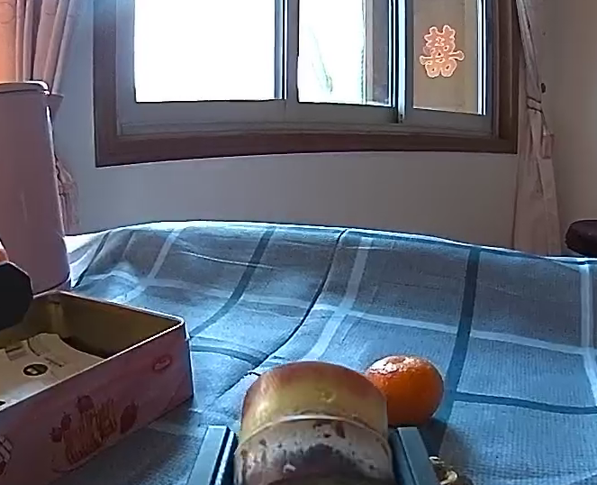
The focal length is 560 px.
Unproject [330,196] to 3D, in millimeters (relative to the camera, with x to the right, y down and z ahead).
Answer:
(102, -147, 1749)

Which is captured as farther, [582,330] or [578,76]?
[578,76]

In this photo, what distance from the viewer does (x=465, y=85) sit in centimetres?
231.0

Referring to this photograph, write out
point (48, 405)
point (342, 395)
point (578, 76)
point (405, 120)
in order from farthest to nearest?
point (578, 76), point (405, 120), point (48, 405), point (342, 395)

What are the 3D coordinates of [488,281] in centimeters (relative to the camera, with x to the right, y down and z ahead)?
(16.7, 3.2, 46.7)

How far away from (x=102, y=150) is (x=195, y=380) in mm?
1052

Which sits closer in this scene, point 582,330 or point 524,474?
point 524,474

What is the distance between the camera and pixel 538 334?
1.377 ft

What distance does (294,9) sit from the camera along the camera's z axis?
1.625 meters

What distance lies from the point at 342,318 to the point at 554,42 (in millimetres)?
2473

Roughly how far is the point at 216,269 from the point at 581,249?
1.794 m

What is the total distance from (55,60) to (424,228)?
1452 millimetres

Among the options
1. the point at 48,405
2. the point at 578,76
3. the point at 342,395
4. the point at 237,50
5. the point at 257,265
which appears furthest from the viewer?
the point at 578,76

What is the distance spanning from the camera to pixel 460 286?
471 mm

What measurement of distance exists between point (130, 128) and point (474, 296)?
1123 mm

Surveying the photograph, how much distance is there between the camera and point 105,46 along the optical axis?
1239 millimetres

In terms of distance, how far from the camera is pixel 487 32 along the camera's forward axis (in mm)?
2233

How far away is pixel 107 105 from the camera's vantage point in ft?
4.173

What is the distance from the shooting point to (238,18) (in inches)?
61.45

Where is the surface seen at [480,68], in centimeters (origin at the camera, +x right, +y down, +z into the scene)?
(80.0, -78.6, 228.9)

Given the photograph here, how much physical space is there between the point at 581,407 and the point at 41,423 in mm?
316

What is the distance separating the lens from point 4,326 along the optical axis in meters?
0.141
